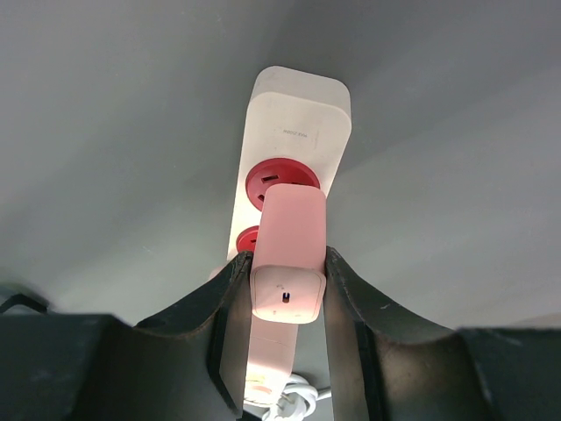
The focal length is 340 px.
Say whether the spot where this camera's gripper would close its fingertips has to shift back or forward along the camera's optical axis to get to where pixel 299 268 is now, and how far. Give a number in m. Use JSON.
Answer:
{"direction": "back", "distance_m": 0.028}

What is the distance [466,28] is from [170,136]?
14.9 centimetres

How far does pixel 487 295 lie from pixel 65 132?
30.3 centimetres

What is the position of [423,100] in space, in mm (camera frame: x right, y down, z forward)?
(65, -52, 160)

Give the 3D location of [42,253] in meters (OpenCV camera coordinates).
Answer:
(-0.194, 0.033, 0.271)

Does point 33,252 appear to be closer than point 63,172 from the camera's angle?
No

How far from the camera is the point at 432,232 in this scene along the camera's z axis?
0.712 feet

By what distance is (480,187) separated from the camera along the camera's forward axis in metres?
0.19

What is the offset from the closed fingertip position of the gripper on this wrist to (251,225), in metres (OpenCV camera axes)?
(-0.019, -0.011, 0.039)

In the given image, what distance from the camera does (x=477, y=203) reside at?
0.20m

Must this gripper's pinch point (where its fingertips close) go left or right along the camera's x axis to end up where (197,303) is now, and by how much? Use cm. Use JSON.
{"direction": "left", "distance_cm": 2.3}

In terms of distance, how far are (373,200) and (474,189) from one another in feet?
0.18

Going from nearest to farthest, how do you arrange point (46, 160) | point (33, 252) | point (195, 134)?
point (195, 134)
point (46, 160)
point (33, 252)

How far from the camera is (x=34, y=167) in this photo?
0.690ft

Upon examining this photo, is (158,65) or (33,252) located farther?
(33,252)

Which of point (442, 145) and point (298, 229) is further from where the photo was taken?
point (442, 145)

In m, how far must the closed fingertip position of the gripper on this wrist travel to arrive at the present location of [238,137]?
0.07

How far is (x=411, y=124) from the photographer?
0.553ft

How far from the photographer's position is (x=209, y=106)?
172 mm

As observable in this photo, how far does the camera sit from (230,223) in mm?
227

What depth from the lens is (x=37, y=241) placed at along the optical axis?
26.1cm

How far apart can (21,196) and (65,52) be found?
121 millimetres

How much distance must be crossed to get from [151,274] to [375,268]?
0.580 feet

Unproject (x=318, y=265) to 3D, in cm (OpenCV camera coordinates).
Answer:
(1.2, 1.9, 12.3)

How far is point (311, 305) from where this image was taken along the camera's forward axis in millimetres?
129

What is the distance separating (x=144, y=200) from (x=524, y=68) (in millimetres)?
215

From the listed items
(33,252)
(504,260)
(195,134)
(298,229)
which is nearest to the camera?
(298,229)
